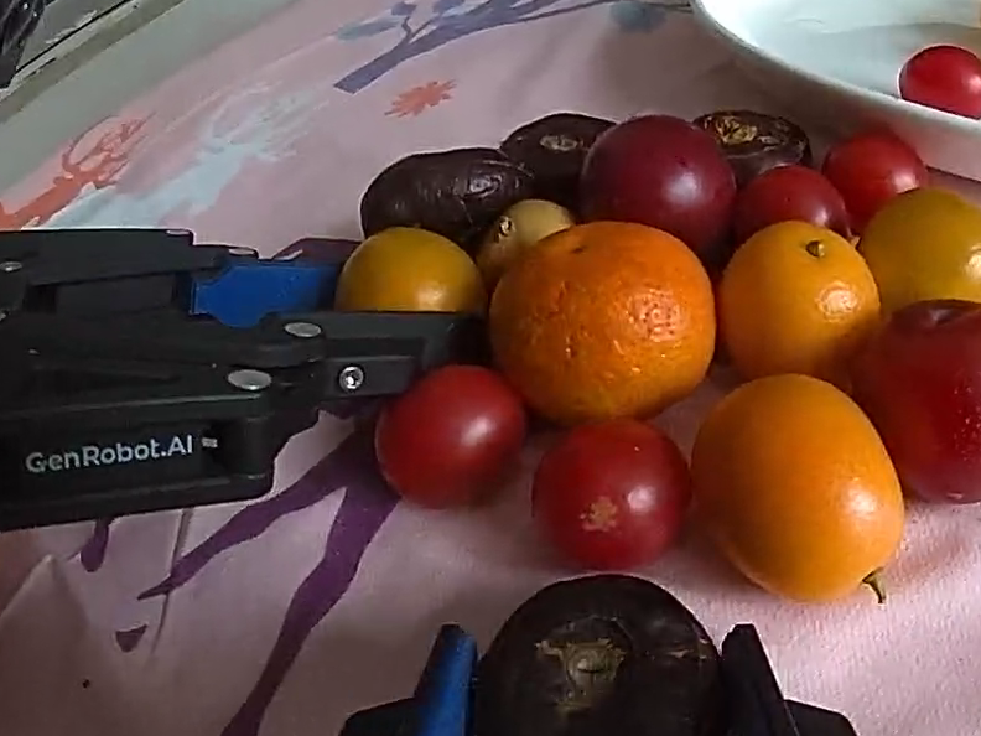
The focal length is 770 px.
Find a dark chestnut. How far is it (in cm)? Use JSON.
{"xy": [603, 701], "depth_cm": 10.7}
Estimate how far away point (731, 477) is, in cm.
12.3
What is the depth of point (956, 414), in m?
0.12
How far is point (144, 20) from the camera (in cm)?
99.5
